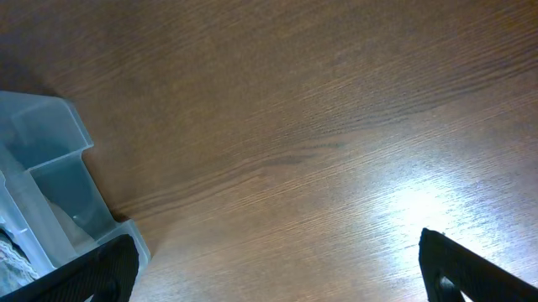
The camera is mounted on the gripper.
### What's the along-axis gap between the gripper tips and the container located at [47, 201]? In meters, please. A rough figure will do.
0.13 m.

### Should you shift left or right to be lined up with the container?
Left.

